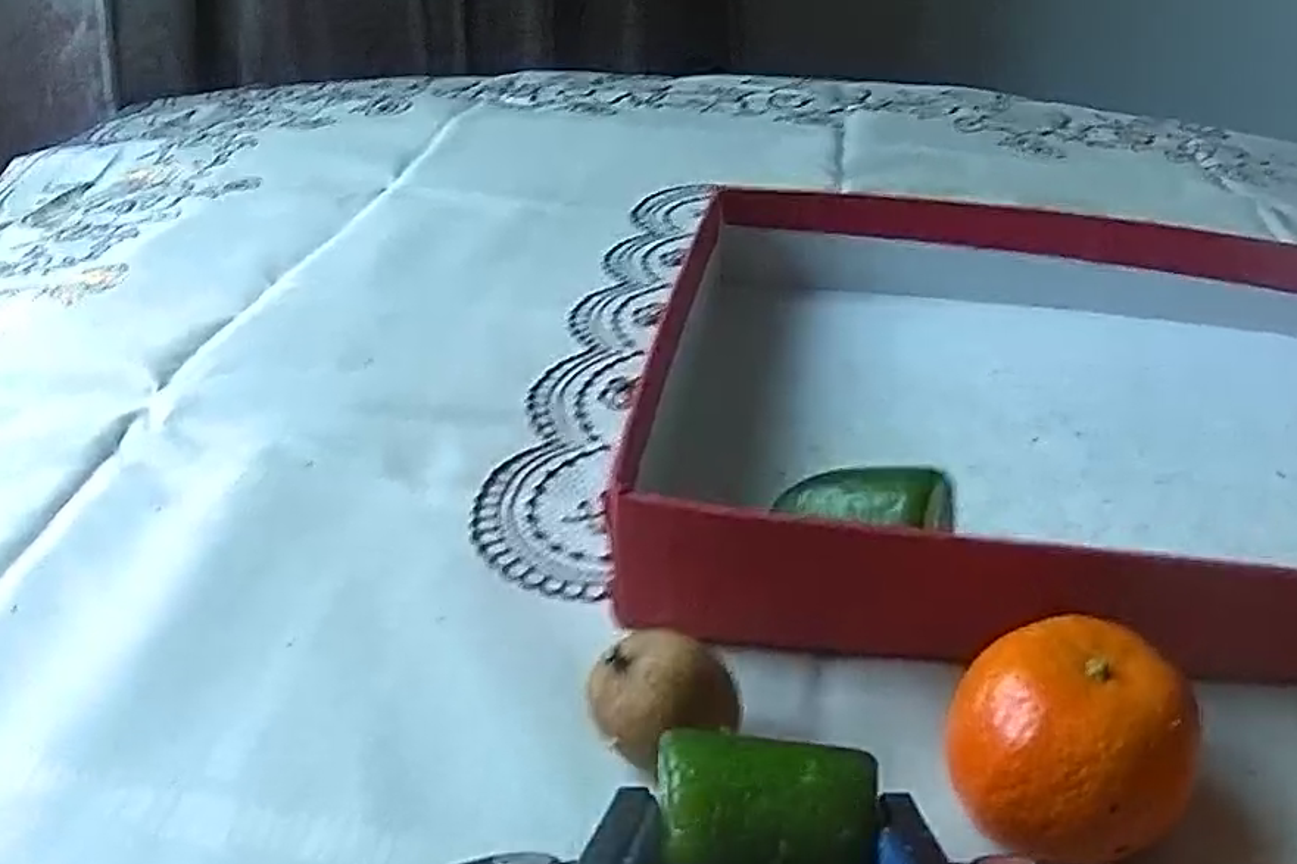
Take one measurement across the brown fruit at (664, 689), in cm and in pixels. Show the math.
True size ≈ 2.4 cm
Opposite edges: (596, 724), (720, 662)
Size in the image = sqrt((720 - 596)^2 + (724 - 662)^2) = 139 px
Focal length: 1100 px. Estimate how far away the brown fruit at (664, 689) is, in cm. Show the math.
Depth = focal length * true size / size in the image = 1100 * 2.4 / 139 = 19.0 cm
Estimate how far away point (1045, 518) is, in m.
0.263
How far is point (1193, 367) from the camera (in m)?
0.335
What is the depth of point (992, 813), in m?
0.172
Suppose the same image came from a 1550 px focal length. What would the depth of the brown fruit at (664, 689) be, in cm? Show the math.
Depth = focal length * true size / size in the image = 1550 * 2.4 / 139 = 26.8 cm
